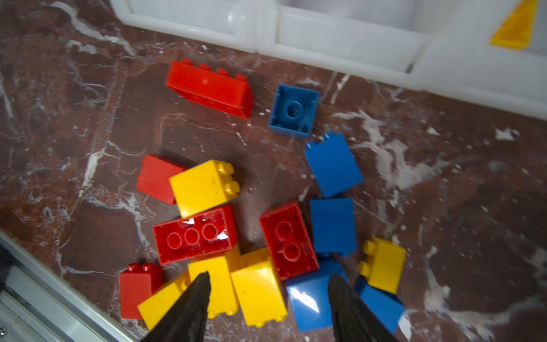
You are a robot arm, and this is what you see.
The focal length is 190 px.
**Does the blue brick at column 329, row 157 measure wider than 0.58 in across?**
yes

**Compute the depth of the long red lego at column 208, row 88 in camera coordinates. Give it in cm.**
around 14.8 cm

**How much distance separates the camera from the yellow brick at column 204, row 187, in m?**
around 0.148 m

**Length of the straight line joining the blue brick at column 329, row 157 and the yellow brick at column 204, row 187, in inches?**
around 3.9 in

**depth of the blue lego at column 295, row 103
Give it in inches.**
around 5.9 in

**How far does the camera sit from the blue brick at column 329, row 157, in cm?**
around 15.0 cm

